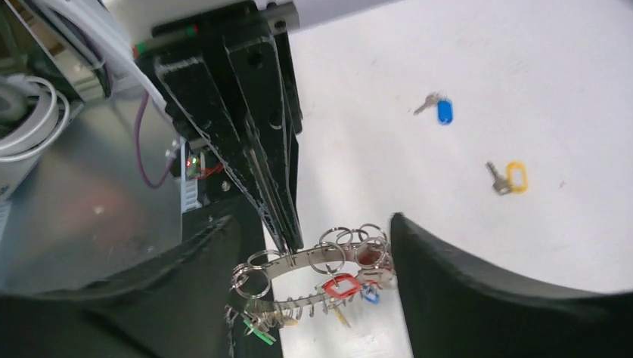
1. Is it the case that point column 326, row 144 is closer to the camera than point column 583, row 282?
No.
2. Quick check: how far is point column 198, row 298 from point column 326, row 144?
They're about 44.8cm apart.
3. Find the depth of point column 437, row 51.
59.7cm.
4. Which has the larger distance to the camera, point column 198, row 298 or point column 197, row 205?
It would be point column 197, row 205.
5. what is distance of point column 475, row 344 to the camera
Its depth is about 7.0cm.
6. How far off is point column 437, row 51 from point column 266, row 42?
~53.9cm
